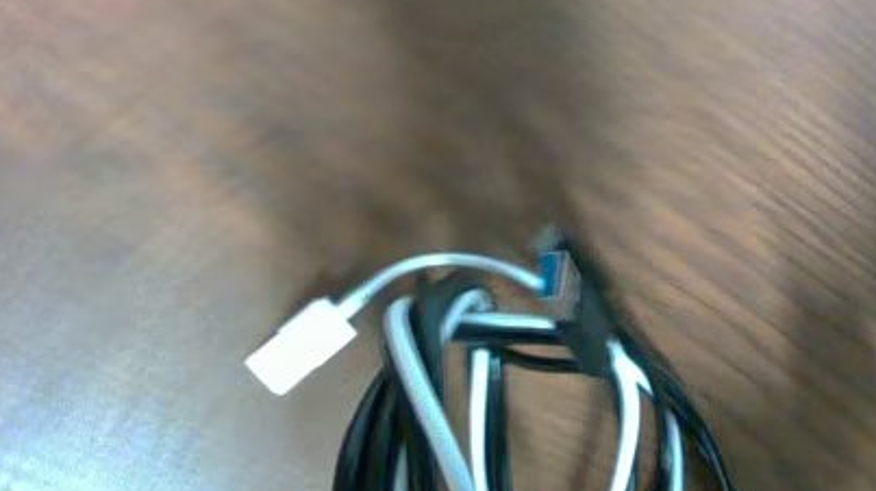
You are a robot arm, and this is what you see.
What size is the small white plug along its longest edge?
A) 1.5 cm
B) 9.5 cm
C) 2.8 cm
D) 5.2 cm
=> C
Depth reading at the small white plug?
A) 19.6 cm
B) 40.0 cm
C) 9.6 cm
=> A
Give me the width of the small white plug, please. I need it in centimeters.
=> 1.5 cm.
